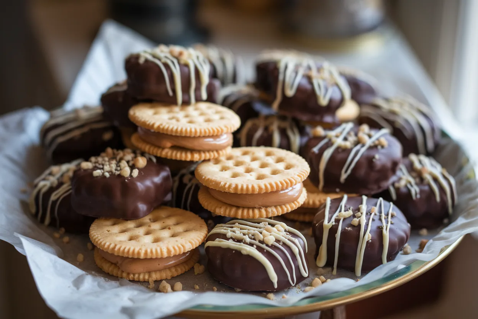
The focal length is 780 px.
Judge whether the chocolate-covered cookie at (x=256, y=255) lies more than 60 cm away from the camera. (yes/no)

no

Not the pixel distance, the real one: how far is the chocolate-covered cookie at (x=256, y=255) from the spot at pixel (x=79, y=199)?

~8 cm

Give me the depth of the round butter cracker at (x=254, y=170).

~34 cm

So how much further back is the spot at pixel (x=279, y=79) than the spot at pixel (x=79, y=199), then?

~5 cm

